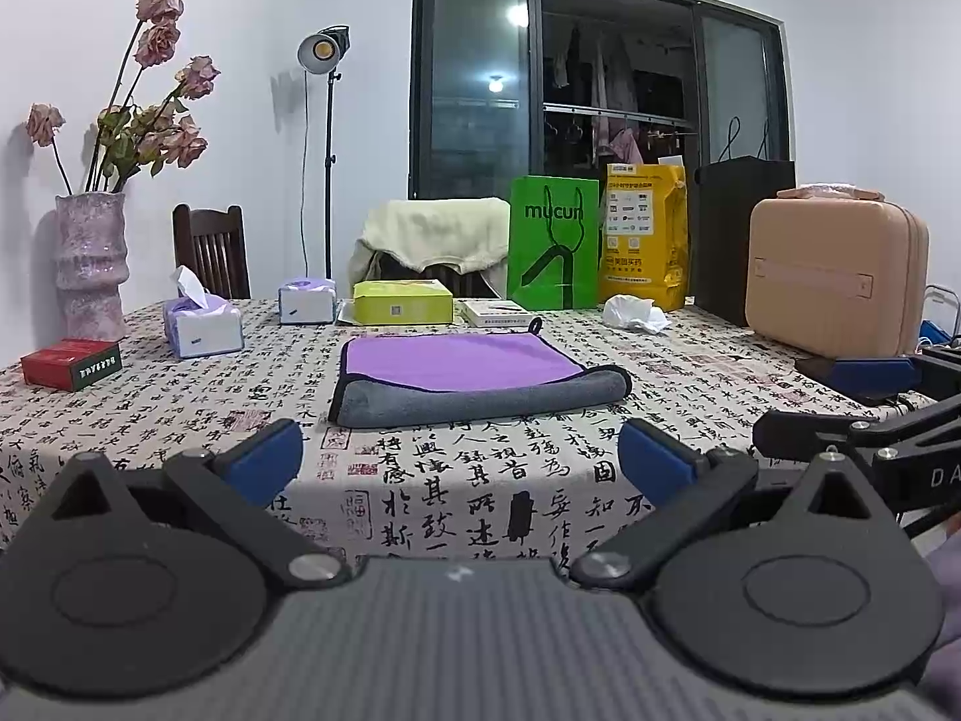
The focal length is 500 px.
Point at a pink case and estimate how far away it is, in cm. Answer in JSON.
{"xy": [835, 283], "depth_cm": 53.9}
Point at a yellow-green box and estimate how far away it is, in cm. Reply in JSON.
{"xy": [401, 301], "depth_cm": 82.6}
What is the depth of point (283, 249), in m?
2.052
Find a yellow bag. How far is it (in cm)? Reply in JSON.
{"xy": [647, 237], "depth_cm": 96.1}
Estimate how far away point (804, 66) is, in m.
2.420
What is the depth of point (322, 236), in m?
2.099
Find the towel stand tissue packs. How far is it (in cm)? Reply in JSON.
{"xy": [201, 323], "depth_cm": 59.7}
